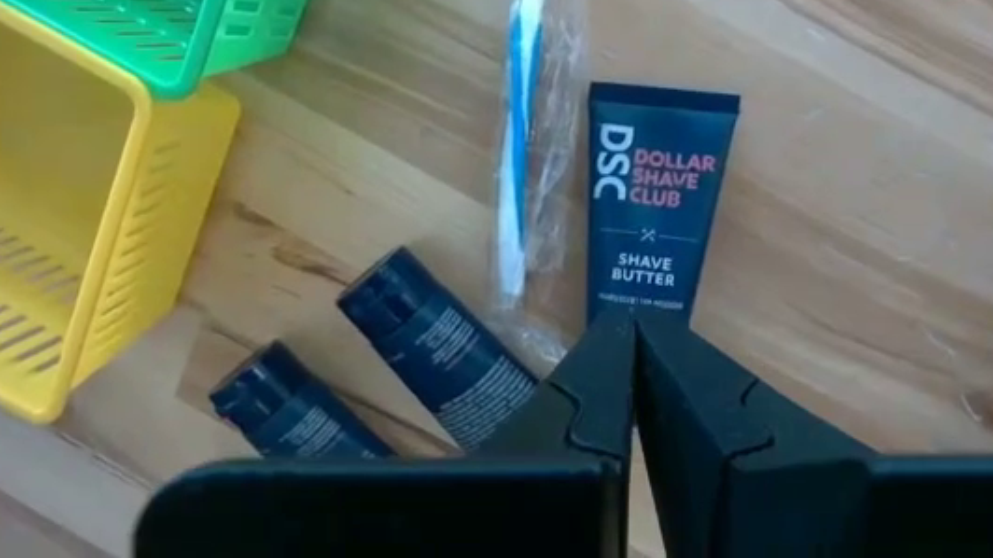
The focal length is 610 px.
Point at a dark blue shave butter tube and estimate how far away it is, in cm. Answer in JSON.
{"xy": [433, 342], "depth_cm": 19.0}
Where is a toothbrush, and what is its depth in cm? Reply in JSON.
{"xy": [525, 32], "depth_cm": 19.0}
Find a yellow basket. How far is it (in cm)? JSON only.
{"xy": [97, 159], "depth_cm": 22.2}
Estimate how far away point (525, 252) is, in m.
0.208
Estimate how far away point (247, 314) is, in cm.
22.7
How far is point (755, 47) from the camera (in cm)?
18.5
